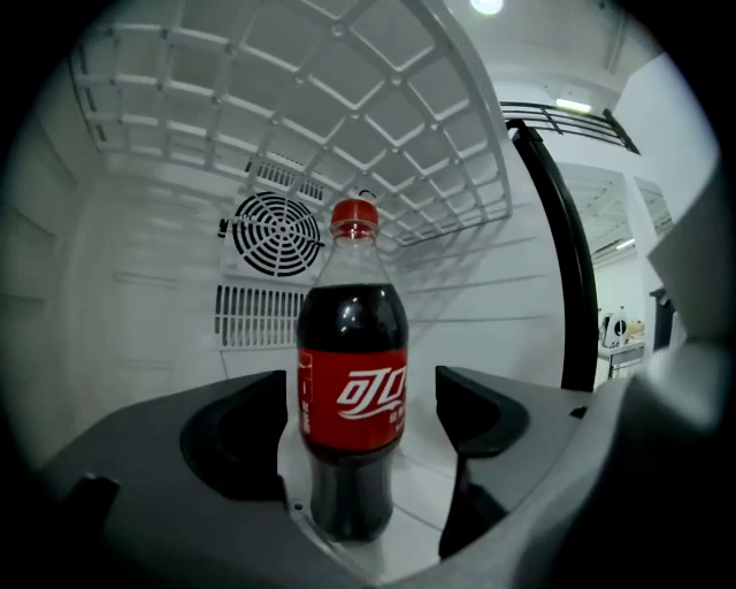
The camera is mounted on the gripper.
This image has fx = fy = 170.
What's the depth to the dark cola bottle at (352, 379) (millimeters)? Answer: Roughly 66 mm from the viewpoint.
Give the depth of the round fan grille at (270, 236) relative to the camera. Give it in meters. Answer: It's roughly 0.132 m from the lens.
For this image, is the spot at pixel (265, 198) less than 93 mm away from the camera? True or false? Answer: False
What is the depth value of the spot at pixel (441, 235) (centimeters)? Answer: It's roughly 21.2 cm from the lens.
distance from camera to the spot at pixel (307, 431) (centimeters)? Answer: Looks like 6.8 cm.
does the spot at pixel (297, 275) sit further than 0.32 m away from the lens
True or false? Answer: False
